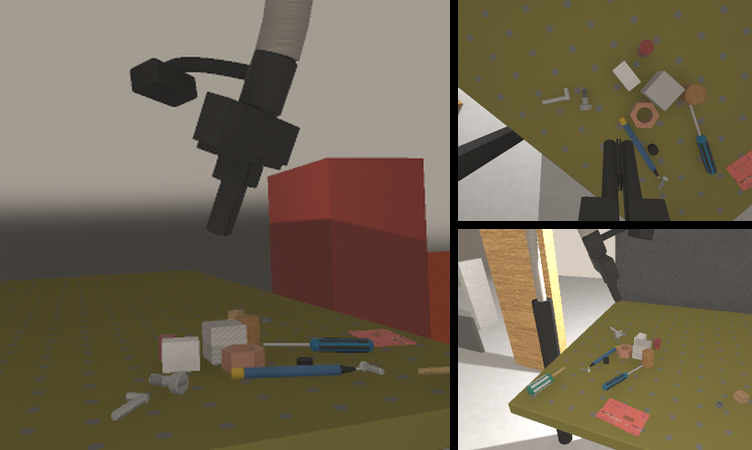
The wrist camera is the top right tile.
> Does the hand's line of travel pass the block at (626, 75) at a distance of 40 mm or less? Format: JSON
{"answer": true}
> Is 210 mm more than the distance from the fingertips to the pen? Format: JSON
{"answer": true}
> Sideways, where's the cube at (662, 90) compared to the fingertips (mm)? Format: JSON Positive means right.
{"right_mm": 65}
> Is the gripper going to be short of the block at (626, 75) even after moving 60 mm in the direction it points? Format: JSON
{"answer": true}
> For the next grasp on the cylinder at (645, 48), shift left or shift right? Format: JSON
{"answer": "right"}
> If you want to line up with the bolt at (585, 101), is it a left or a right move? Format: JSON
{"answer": "left"}
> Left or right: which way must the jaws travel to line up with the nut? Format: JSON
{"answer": "right"}
